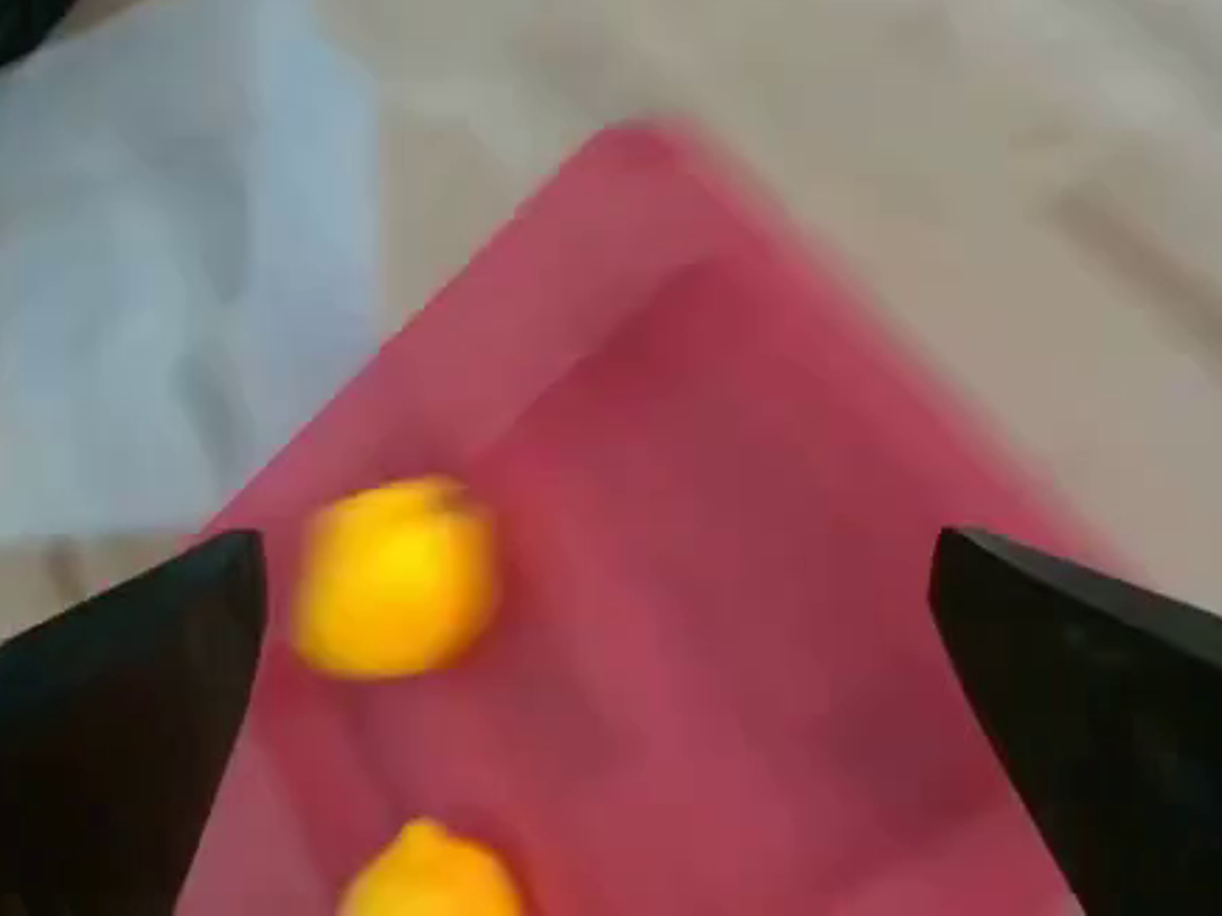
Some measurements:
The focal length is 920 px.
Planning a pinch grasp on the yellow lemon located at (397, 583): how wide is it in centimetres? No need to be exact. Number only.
6
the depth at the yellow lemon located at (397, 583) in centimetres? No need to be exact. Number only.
26
